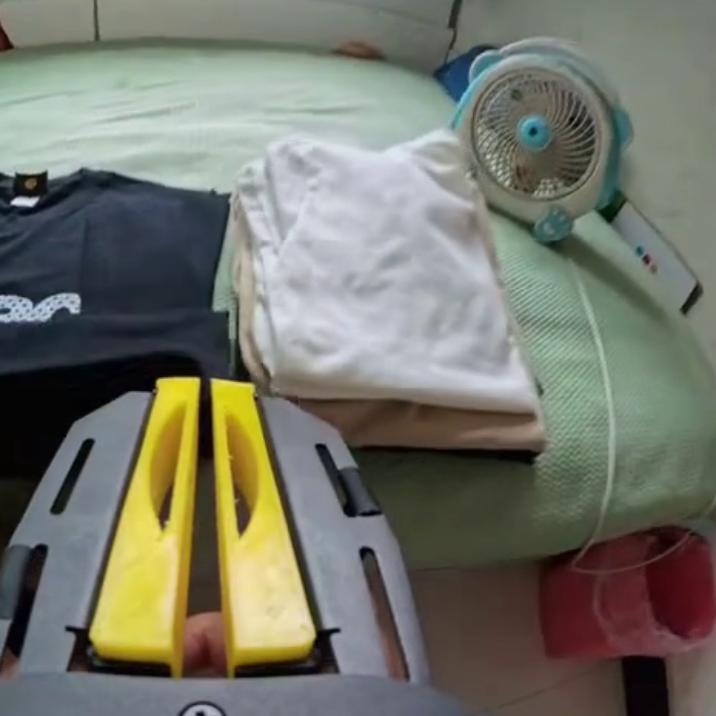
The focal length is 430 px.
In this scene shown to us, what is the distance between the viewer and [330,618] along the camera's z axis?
0.202 ft

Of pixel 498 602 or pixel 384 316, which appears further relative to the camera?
pixel 498 602

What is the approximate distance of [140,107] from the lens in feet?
2.539

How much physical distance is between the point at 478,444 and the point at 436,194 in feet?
0.833

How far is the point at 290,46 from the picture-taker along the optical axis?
4.580 ft

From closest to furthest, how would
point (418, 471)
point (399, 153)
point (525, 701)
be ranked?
point (418, 471), point (399, 153), point (525, 701)

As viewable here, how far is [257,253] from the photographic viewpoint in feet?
1.274

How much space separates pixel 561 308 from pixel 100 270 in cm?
60.9

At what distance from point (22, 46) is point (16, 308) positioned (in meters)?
1.573

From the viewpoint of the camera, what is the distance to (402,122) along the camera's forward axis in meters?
0.995

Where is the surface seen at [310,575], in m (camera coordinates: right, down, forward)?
(-0.006, 0.037, 0.068)

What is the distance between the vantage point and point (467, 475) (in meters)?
0.417

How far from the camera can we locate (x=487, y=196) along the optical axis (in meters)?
0.739

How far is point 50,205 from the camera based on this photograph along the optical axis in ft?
1.568

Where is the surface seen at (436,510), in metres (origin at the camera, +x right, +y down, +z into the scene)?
(0.080, 0.141, 0.403)

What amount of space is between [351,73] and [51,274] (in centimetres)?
123.6

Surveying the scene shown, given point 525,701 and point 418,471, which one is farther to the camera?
point 525,701

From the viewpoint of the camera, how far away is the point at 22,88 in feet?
2.568

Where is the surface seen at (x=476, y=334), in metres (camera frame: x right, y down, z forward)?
(0.106, -0.021, 0.388)

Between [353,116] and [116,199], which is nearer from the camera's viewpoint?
[116,199]

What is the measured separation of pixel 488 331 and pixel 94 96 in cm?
100.4

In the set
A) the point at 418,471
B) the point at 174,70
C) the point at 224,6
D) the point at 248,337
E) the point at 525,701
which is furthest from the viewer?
the point at 224,6

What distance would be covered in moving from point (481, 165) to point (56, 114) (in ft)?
2.784
